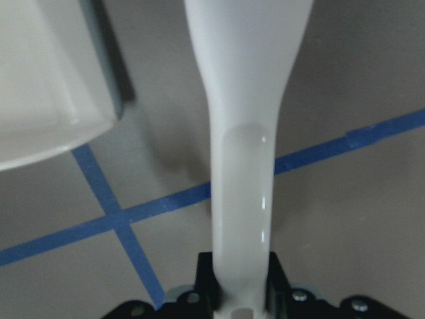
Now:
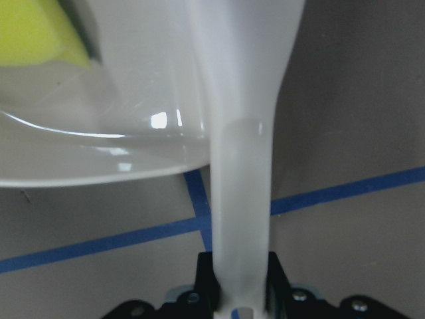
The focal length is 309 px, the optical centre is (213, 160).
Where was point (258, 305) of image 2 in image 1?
moved
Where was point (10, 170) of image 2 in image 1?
out of view
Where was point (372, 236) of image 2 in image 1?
[346, 230]
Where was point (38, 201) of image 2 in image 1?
out of view
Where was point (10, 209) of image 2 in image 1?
out of view
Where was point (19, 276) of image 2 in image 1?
out of view
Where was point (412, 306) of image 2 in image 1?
[397, 300]
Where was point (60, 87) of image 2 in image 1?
out of view
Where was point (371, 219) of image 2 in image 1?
[343, 212]
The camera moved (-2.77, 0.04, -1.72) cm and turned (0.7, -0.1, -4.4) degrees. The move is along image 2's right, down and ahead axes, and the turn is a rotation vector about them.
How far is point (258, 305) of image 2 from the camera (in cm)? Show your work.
Match in image 1: it moved, so can't triangulate
Depth by eye ≈ 13.2 cm
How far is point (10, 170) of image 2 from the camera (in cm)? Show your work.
Match in image 1: out of view, so can't triangulate
Depth by eye ≈ 17.3 cm
